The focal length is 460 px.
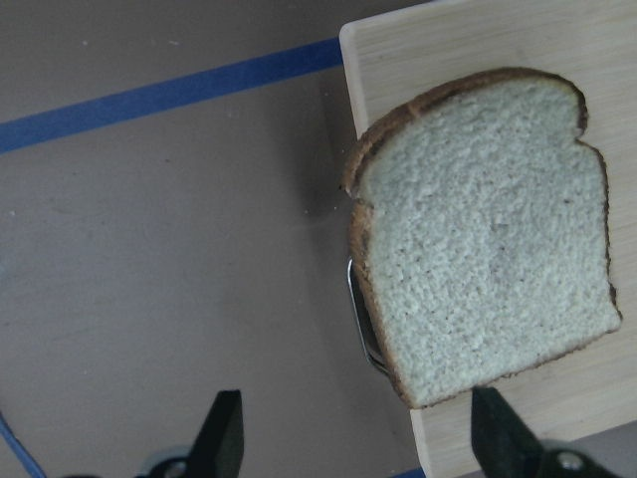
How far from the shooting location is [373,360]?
22.7 cm

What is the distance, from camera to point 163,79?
0.169 metres

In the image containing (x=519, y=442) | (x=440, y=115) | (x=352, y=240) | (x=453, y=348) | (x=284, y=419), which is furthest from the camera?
(x=284, y=419)

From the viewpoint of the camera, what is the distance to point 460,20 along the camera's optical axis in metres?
0.165

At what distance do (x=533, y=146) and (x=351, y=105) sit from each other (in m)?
0.070

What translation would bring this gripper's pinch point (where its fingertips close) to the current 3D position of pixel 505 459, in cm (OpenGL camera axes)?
(3.7, -0.1, 3.7)

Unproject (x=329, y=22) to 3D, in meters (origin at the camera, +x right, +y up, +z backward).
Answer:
(0.003, 0.080, -0.170)

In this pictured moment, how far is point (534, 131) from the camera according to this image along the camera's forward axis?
169 millimetres

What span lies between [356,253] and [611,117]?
0.117 meters

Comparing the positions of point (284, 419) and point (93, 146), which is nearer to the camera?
point (93, 146)

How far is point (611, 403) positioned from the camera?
254 mm

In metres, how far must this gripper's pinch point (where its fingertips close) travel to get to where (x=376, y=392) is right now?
0.088

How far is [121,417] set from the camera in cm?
22.5

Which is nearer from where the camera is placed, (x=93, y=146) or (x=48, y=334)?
(x=93, y=146)

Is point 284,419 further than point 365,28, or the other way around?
point 284,419

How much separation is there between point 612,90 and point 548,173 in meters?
0.045

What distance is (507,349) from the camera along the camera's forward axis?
0.686 ft

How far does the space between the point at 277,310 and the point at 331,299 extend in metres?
0.026

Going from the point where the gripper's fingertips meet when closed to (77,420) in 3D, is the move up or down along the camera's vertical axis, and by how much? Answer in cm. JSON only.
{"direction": "down", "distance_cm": 3.0}

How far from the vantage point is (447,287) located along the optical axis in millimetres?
193

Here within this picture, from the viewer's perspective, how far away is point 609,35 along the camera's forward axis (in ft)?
0.571

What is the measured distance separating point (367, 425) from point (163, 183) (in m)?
0.166

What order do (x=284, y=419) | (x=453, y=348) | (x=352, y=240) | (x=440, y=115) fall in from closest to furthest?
(x=440, y=115)
(x=352, y=240)
(x=453, y=348)
(x=284, y=419)

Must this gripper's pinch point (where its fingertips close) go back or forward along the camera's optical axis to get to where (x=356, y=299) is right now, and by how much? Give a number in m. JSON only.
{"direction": "forward", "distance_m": 0.057}

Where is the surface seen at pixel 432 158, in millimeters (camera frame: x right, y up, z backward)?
(41, 29, -169)

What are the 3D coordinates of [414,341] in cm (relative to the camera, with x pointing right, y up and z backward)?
(4.1, -4.4, -20.1)

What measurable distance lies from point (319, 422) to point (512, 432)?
0.143 metres
